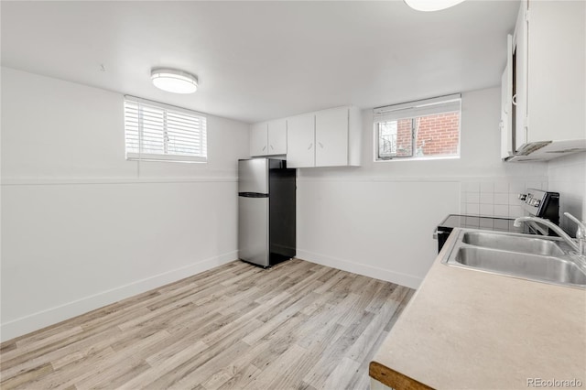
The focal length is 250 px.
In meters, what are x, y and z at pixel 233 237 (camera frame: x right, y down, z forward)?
(-0.93, 0.67, 3.91)

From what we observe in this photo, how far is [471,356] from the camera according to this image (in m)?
0.57

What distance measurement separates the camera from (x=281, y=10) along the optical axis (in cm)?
136

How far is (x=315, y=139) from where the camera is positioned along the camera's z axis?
336 cm

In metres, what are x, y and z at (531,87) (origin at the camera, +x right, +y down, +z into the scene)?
(1.03, -0.46, 1.07)

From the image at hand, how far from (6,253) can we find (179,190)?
1567 millimetres

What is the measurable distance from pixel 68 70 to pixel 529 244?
3.71 m

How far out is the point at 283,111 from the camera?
3.35m

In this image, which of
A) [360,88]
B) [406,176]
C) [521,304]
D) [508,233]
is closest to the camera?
[521,304]

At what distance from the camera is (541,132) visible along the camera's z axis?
3.42 feet

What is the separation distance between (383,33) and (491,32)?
0.66 m

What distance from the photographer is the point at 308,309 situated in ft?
8.16

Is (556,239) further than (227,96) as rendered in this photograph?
No

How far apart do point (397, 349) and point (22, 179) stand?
9.89ft

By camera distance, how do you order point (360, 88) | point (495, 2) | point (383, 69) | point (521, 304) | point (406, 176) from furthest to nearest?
point (406, 176) → point (360, 88) → point (383, 69) → point (495, 2) → point (521, 304)

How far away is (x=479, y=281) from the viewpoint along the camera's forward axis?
3.24ft

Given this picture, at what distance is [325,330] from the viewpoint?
7.10 ft

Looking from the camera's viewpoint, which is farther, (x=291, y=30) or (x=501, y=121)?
(x=501, y=121)

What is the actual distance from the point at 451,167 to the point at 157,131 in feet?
11.3

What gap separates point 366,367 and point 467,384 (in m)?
1.52

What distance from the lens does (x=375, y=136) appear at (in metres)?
3.22

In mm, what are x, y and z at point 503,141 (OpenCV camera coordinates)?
(1628, -415, 1917)
